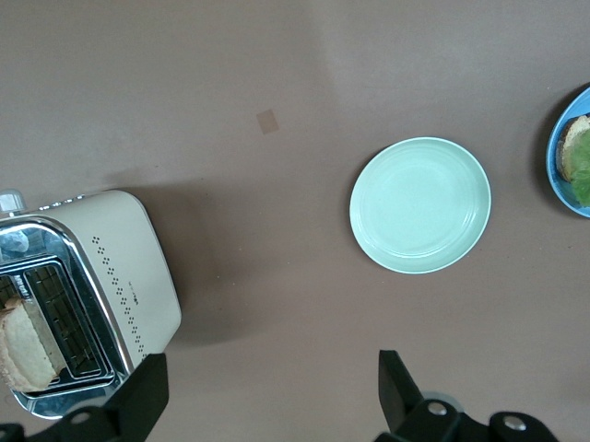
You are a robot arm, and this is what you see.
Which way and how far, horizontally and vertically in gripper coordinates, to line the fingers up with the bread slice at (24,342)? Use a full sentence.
The sideways and vertical offset from the gripper's axis to the bread slice at (24,342) is 28.1 centimetres left and 8.1 centimetres down.
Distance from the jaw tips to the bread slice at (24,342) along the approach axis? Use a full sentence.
Along the tool axis, the bread slice at (24,342) sits beyond the tool tip by 20.6 centimetres.
